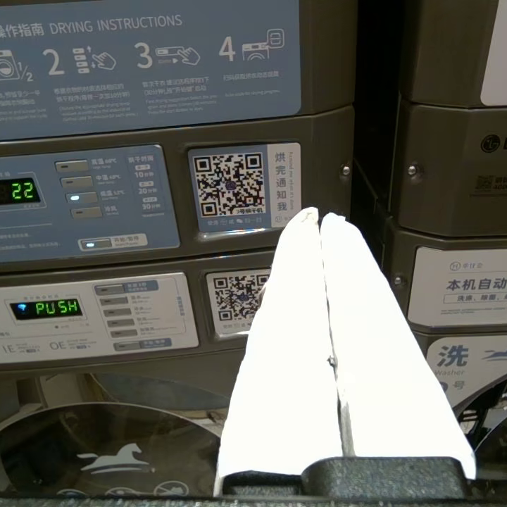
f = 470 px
so where's the QR label relative to the camera? x, y, z please, in centimeters, axes x right, y down, z forward.
(-4.7, 2.7, 49.5)

With the camera at the origin and axes x right, y down, z forward, what are the coordinates of the QR code sticker in centimeters?
(-4.3, -8.0, 42.1)

